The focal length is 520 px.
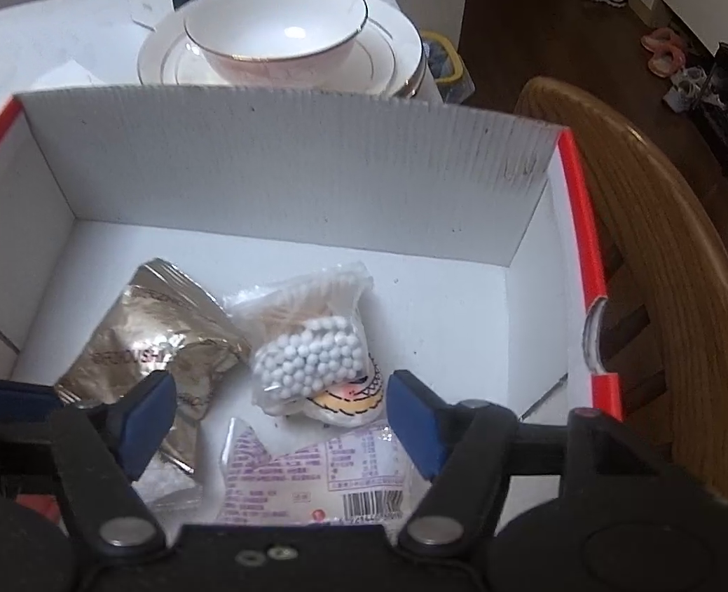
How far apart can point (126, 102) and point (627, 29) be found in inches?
95.36

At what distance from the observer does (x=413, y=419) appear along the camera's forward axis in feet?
0.404

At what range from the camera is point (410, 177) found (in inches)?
9.85

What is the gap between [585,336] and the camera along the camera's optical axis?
17.3 cm

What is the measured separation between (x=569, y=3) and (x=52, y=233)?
2.431 m

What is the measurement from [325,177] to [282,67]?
0.074m

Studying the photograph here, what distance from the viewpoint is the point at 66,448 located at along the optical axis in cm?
7.3

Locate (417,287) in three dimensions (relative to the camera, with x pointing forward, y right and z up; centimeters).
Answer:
(29.2, 3.0, 0.5)

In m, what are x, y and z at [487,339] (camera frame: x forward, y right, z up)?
(0.279, 0.067, -0.024)

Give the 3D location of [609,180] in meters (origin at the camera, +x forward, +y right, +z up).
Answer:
(0.363, 0.191, 0.083)

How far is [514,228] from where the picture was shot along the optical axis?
27.1cm

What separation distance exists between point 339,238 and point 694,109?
6.372 ft

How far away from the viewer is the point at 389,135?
0.752 ft

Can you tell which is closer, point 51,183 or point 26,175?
point 26,175

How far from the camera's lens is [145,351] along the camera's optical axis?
21.9cm

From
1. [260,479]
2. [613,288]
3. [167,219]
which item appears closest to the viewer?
[260,479]

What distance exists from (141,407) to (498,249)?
0.738 ft

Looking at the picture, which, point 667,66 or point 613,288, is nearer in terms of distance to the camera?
point 613,288

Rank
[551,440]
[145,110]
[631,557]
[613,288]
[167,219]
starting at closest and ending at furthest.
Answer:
1. [631,557]
2. [551,440]
3. [145,110]
4. [167,219]
5. [613,288]

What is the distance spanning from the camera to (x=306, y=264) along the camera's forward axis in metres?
0.296

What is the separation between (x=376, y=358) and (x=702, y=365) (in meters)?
0.210

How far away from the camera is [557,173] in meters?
0.218

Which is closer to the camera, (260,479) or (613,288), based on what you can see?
(260,479)
